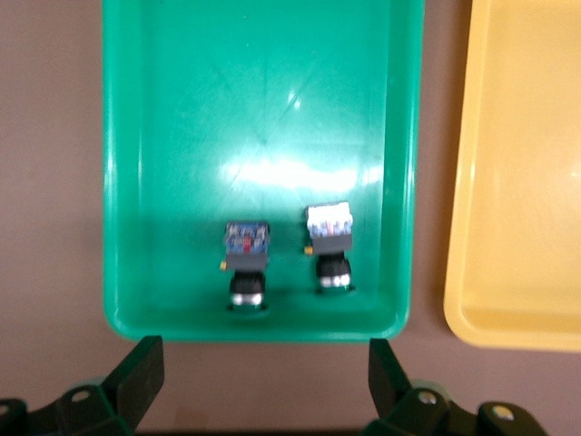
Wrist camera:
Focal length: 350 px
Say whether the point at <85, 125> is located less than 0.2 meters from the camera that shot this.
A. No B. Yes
A. No
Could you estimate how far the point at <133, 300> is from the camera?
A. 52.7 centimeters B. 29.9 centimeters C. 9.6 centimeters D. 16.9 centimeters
B. 29.9 centimeters
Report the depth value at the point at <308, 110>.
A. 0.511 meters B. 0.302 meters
B. 0.302 meters
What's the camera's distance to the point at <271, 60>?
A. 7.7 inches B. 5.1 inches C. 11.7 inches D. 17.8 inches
C. 11.7 inches
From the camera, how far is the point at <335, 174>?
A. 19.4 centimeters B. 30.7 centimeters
B. 30.7 centimeters
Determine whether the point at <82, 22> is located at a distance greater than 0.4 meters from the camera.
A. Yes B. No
B. No
